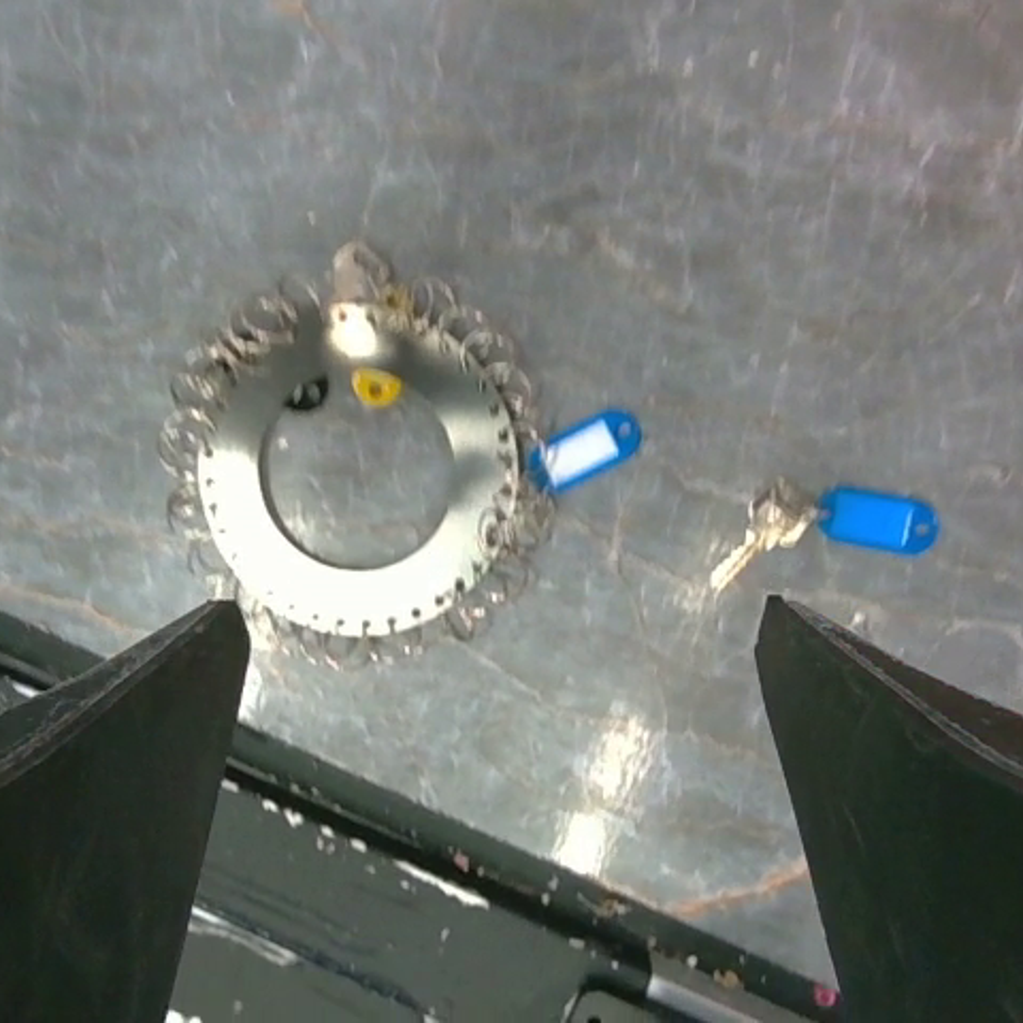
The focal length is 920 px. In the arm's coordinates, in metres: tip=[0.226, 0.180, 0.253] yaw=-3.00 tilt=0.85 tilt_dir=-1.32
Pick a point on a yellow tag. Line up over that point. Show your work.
Yellow tag: pixel (374, 384)
Spot straight below the gripper: (576, 528)
Error right in the picture ≈ -0.085 m
Error up in the picture ≈ 0.062 m
Picture right, in the arm's axes = (cos(yaw), sin(yaw)) = (cos(-3.00), sin(-3.00)) = (-0.990, -0.141)
Picture up, in the arm's axes = (-sin(yaw), cos(yaw)) = (0.141, -0.990)
Move = error right × picture right + error up × picture up = -0.085 × (-0.990, -0.141) + 0.062 × (0.141, -0.990) = (0.093, -0.049) m
New position = tip + move = (0.226, 0.180) + (0.093, -0.049) = (0.319, 0.131) m
Length of the move = √(0.093² + (-0.049)²) = 0.105 m
Lined up before the move (within 0.02 m)? 0.105 ≥ 0.02, so no
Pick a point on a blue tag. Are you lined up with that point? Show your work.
Blue tag: pixel (877, 521)
Spot straight below the gripper: (576, 528)
Error right in the picture ≈ 0.122 m
Error up in the picture ≈ 0.003 m
Picture right, in the arm's axes = (cos(yaw), sin(yaw)) = (cos(-3.00), sin(-3.00)) = (-0.990, -0.141)
Picture up, in the arm's axes = (-sin(yaw), cos(yaw)) = (0.141, -0.990)
Move = error right × picture right + error up × picture up = 0.122 × (-0.990, -0.141) + 0.003 × (0.141, -0.990) = (-0.120, -0.020) m
New position = tip + move = (0.226, 0.180) + (-0.120, -0.020) = (0.106, 0.160) m
Length of the move = √((-0.120)² + (-0.020)²) = 0.122 m
Lined up (within 0.02 m)? 0.122 ≥ 0.02, so no
